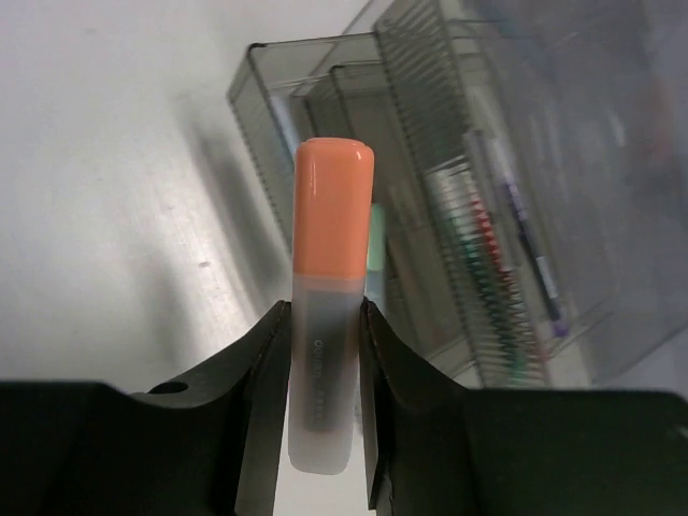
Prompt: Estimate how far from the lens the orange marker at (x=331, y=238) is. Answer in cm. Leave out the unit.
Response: 12.3

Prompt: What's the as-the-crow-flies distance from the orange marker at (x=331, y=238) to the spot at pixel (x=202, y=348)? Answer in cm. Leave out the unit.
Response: 19.9

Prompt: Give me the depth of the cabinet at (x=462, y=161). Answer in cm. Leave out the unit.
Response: 23.7

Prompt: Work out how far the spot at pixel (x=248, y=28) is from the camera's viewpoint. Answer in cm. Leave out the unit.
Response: 32.3

